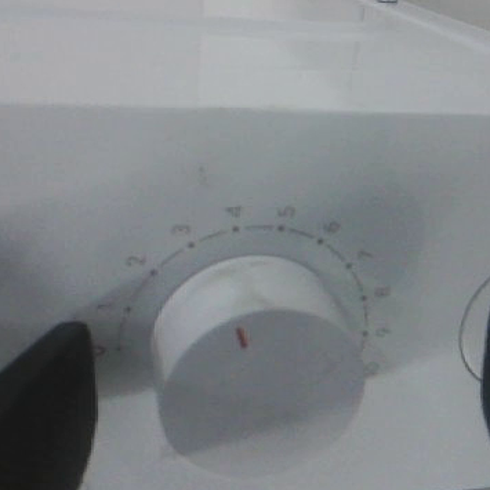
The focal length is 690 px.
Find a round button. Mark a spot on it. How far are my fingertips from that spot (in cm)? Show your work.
Where the fingertips would meet: at (276, 362), depth ≈ 12.0 cm
Round button: at (254, 345), depth ≈ 11.5 cm
Ahead = object depth − fingertip depth = 11.5 − 12.0 = -0.5 cm
Right of the fingertips ≈ -0.4 cm
Down from the fingertips ≈ -0.4 cm
Straight-line distance = √(ahead² + right² + down²) = √((-0.5)² + (-0.4)² + (-0.4)²) = 0.8 cm
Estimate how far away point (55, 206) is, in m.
0.12
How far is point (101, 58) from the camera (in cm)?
14.0
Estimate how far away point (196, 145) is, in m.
0.12
